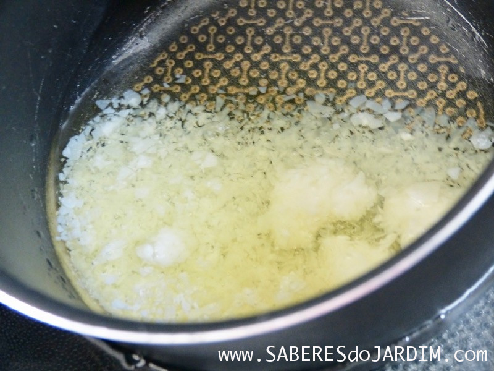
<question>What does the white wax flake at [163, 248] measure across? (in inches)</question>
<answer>0.6 inches</answer>
